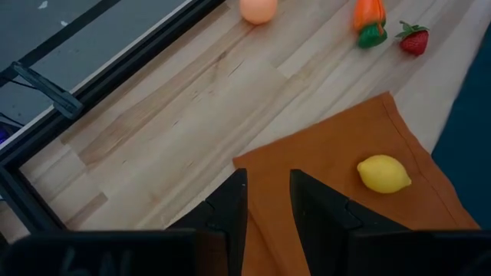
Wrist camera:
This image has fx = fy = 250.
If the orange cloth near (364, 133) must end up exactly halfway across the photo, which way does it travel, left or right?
left
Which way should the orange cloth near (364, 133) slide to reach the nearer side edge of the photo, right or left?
right
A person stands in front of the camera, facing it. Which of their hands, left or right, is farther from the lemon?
right
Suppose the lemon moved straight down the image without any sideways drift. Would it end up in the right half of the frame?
yes
